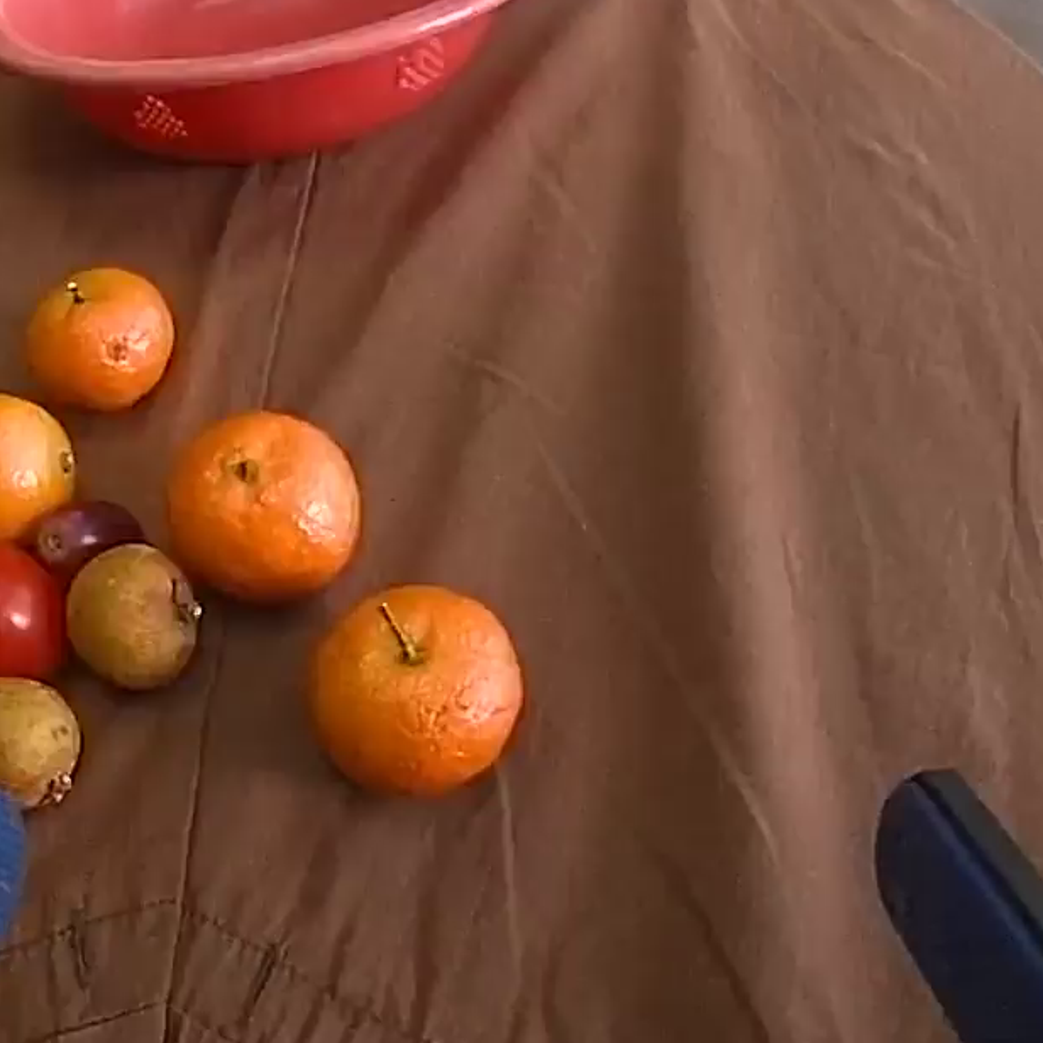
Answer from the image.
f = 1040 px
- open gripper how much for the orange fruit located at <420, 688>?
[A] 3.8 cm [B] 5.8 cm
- A
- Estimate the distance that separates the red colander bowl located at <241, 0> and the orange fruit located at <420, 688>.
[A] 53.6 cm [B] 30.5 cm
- B
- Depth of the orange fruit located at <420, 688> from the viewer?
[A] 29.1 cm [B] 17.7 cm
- B
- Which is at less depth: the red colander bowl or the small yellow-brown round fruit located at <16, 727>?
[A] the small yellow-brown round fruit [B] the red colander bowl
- A
